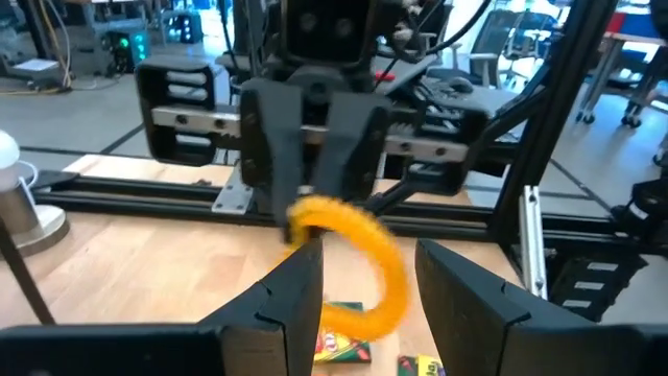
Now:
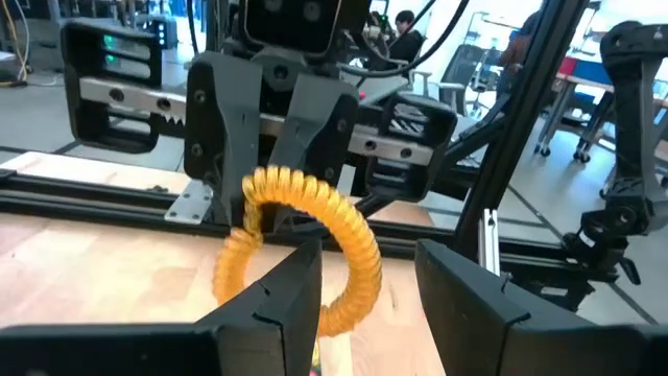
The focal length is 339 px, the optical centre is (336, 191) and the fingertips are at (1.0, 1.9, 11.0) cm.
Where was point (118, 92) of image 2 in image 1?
[183, 117]
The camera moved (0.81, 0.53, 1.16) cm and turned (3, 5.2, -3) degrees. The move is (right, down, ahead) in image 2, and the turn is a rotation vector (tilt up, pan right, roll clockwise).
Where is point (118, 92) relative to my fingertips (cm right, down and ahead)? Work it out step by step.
In image 1: (183, 117)
Lens distortion: small
With the camera's turn undone = (183, 117) rotated by (-3, -5.2, 3) degrees = (150, 123)
Disparity in x = 150 - 118 = 32 px
Pixels from centre = 150 - 336 = -186 px
Depth = (focal length · move right - pixels from centre · move ahead) / disparity = (339 · 0.81 - (-186) · 1.16) / 32 = (274.59 - (-215.76)) / 32 = 490.35 / 32 = 15.3 cm
Right of the camera ≈ -10.0 cm
Down from the camera ≈ -4.5 cm
Offset = (right, down, depth) - fingertips = (-10.0, -4.5, 15.3) - (1.0, 1.9, 11.0) = (-11.0, -6.4, 4.3) cm
Between the fingers? no
